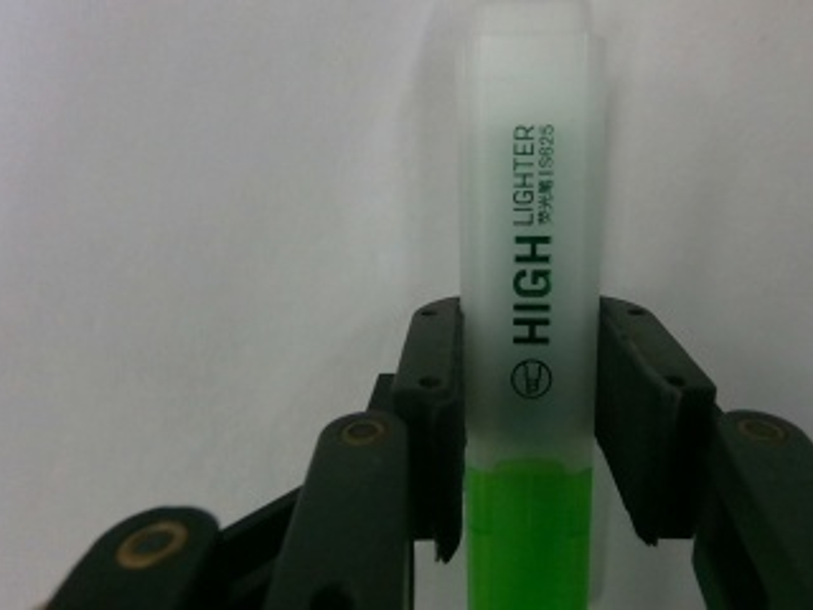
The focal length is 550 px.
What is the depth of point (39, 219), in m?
0.125
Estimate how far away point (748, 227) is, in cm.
11.5
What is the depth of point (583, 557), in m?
0.091
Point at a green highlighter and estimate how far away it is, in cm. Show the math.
Pixel: (532, 57)
Edge pixels: (461, 304), (598, 304)
Span in pixels = 598 - 461 = 137 px
Actual span: about 2.1 cm
Distance = focal length * actual span / span in pixels = 550 * 2.1 / 137 = 8.4 cm
